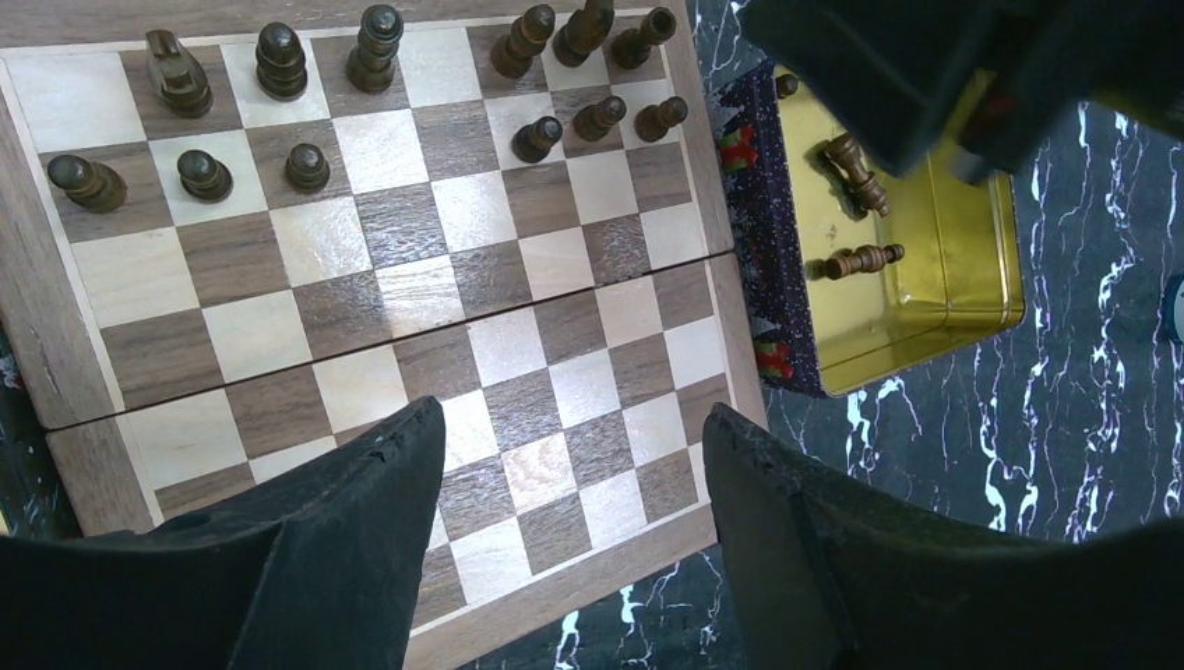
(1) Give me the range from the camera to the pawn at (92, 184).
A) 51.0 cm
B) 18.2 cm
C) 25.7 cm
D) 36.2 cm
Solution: B
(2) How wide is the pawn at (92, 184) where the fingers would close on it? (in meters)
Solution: 0.014 m
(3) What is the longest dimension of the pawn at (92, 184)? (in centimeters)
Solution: 2.5 cm
